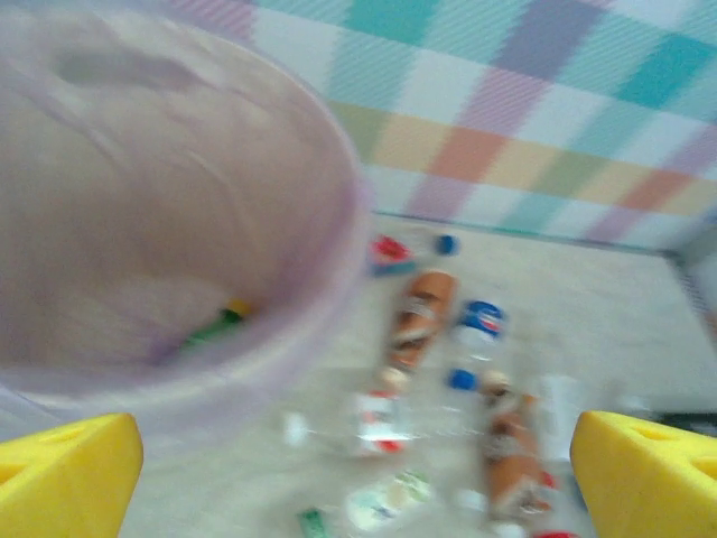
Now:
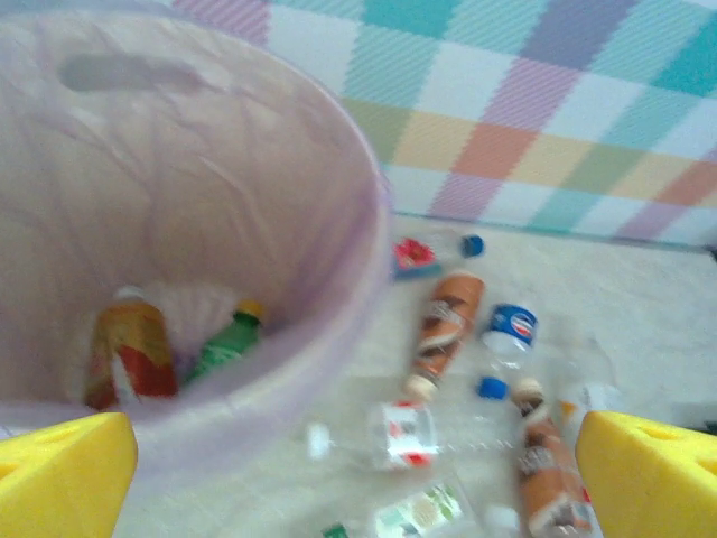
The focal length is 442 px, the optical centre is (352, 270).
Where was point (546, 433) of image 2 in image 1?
[511, 422]
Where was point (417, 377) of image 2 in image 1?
[390, 369]
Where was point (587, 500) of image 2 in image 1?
[548, 483]
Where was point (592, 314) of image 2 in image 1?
[556, 311]
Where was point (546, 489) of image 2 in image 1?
[510, 473]
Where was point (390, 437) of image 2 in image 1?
[364, 425]
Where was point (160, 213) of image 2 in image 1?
[144, 206]
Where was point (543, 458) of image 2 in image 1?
[508, 446]
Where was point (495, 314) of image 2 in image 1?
[466, 310]
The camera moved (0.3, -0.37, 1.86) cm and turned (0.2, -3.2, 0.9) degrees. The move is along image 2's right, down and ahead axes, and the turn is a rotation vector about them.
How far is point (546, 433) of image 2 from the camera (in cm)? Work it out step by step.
Match in image 1: (511, 422)
Lens distortion: small
With the camera's turn undone = (511, 422) rotated by (-0.2, 3.2, -0.9) degrees = (542, 424)
Disparity in y = 424 − 433 = -9 px, too small to triangulate
Estimated depth ≈ 46.8 cm
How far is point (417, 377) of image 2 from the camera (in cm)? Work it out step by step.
Match in image 1: (390, 369)
Lens distortion: small
With the camera's turn undone = (390, 369) rotated by (-0.2, 3.2, -0.9) degrees = (417, 370)
Disparity in y = 370 − 377 = -7 px, too small to triangulate
Estimated depth ≈ 49.1 cm
